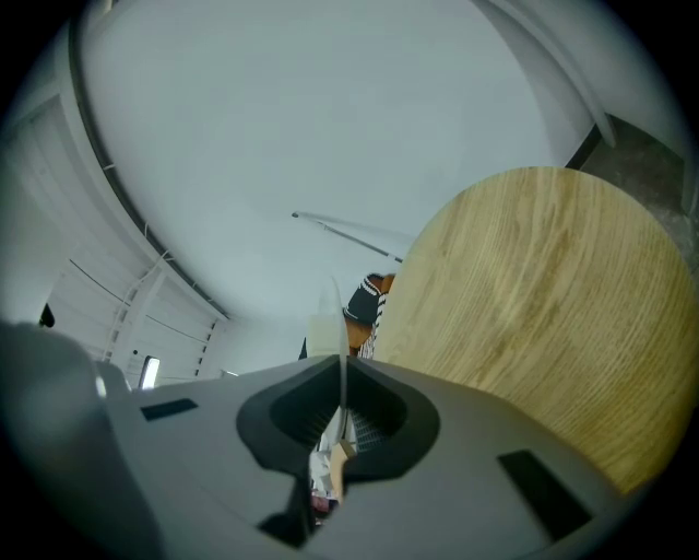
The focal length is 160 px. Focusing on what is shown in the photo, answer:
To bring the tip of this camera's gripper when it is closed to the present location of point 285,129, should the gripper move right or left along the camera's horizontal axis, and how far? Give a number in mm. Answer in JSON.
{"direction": "left", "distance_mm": 209}

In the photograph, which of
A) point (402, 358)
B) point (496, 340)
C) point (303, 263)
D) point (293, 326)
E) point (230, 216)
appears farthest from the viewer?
point (293, 326)

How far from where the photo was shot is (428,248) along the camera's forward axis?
1.092ft

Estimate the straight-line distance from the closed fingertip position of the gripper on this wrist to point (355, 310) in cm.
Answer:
133.8

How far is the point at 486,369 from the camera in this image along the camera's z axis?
0.137 meters

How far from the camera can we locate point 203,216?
79.9 centimetres

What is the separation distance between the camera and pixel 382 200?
2.087ft

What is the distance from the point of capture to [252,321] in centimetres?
273.8

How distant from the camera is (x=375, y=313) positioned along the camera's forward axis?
4.328ft

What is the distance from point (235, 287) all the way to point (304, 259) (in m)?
1.119

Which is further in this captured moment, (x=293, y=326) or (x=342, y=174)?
(x=293, y=326)

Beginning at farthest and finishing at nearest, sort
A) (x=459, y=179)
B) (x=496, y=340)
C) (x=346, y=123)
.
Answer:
1. (x=459, y=179)
2. (x=346, y=123)
3. (x=496, y=340)

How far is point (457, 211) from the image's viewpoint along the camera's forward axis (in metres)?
0.254

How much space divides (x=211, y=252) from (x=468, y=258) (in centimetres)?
159.4

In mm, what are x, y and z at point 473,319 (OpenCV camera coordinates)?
(161, 56, 180)

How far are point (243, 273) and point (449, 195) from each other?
1.582m

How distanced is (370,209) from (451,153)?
37.9 cm

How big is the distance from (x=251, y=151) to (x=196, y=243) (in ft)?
3.394

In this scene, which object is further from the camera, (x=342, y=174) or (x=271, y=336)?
(x=271, y=336)

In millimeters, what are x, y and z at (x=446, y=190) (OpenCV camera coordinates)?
(378, -332, 542)

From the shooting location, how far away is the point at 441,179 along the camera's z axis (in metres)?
0.513

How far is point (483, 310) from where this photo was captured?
16.8cm

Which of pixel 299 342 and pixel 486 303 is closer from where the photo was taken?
pixel 486 303

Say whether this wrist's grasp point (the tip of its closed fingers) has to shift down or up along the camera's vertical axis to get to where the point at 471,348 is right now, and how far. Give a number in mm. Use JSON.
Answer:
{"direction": "down", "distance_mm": 37}

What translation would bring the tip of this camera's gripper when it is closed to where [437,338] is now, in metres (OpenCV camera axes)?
(0.151, 0.047, 0.133)

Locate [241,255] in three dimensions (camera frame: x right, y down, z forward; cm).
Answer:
(-79.1, -15.9, 109.9)

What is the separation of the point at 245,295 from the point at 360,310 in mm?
1394
